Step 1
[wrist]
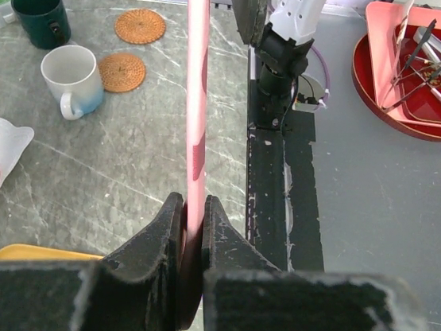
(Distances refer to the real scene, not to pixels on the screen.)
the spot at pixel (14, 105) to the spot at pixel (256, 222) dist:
19 inches.
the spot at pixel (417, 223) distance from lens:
23 inches.
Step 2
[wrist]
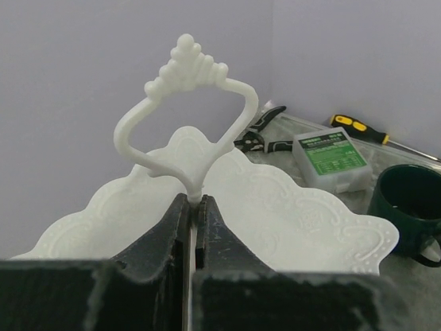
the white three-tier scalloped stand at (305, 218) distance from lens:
7 inches.
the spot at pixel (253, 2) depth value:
21 inches.
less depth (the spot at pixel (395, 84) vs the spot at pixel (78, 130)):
The spot at pixel (78, 130).
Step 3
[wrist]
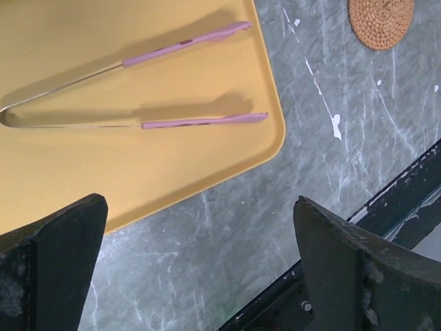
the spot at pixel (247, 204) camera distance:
16 inches.
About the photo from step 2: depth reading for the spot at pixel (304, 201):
7 inches.
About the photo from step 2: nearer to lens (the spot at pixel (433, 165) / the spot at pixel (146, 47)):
The spot at pixel (146, 47).
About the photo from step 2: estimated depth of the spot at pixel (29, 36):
11 inches.
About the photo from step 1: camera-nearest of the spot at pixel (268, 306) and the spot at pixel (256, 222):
The spot at pixel (268, 306).
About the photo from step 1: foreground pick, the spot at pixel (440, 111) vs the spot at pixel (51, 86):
The spot at pixel (51, 86).
